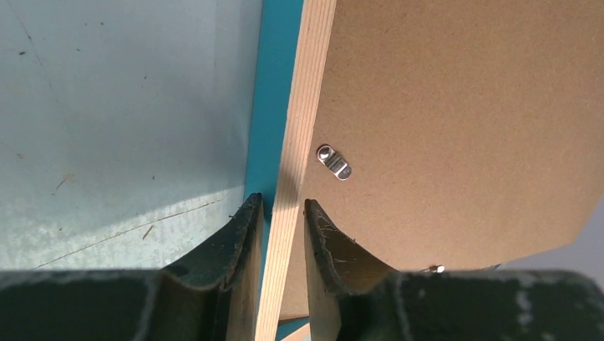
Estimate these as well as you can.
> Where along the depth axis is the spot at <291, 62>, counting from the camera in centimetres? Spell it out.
Twelve centimetres
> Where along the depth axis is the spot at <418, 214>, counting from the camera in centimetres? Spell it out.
Twenty-four centimetres
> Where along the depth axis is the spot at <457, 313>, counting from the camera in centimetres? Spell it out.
Three centimetres
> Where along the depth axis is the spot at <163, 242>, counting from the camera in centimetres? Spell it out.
Fourteen centimetres
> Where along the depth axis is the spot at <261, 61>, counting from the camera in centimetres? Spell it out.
Thirteen centimetres
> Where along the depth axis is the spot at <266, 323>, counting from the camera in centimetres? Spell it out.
Nineteen centimetres
